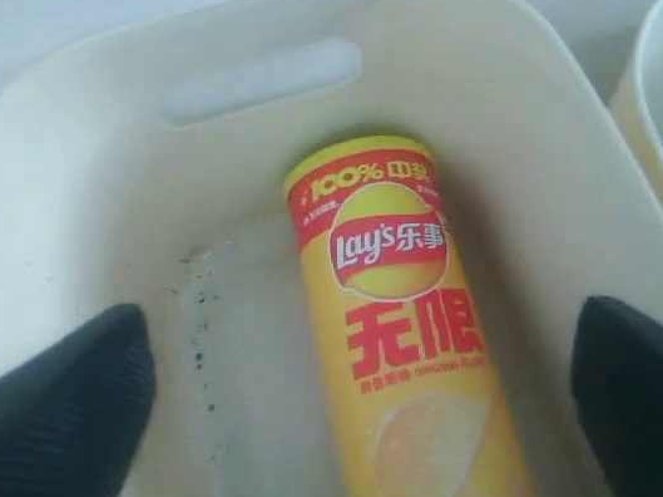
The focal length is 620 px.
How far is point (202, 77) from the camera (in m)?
0.22
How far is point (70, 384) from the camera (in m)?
0.09
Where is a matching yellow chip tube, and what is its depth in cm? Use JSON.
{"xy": [433, 456], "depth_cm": 20.3}
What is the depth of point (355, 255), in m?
0.24
